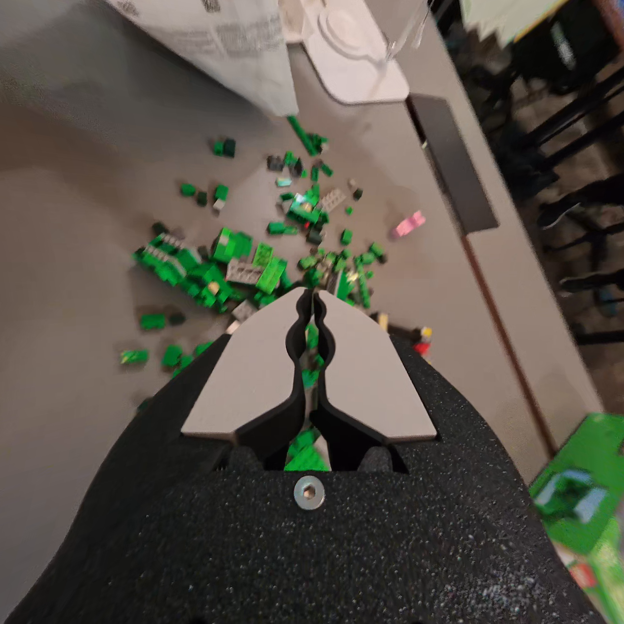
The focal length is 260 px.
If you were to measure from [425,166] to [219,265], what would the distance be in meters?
0.358

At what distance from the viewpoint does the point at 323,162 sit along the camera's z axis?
33.2 cm

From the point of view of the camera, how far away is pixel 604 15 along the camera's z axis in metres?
1.002

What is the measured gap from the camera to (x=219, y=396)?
0.072 m

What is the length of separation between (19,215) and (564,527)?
579 millimetres

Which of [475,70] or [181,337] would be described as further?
[475,70]

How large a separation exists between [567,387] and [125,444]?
1.906 feet

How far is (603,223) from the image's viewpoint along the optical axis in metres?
1.863

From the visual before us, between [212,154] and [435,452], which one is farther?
[212,154]

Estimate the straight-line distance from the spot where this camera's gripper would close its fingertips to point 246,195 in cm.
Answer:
19.3

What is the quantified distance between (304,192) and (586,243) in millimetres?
2808

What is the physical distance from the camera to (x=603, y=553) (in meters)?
0.249

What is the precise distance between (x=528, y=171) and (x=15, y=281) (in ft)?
6.283

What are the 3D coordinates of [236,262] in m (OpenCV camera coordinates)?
(-0.070, -0.046, 0.243)

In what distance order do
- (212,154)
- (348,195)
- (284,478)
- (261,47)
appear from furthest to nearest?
(348,195), (212,154), (261,47), (284,478)

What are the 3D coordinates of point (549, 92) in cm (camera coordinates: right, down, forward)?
(137.5, -127.4, 151.9)

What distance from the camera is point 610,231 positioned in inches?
66.05

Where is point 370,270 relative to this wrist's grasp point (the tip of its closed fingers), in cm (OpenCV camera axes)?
(7.1, -4.2, 17.9)

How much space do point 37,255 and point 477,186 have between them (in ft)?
1.898

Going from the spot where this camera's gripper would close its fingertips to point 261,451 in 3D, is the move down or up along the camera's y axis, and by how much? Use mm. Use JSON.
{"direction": "down", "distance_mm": 47}

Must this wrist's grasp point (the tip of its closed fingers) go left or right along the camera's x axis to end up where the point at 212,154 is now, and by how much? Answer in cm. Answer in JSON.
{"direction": "left", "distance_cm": 10.5}

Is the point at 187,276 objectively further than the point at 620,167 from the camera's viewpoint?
No

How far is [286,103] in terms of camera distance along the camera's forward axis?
0.885ft

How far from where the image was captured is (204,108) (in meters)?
0.284

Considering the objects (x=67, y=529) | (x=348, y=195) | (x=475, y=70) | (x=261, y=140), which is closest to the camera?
(x=67, y=529)

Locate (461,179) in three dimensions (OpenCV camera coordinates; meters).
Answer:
(0.249, -0.221, 0.436)

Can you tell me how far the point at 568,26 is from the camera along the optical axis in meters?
1.117
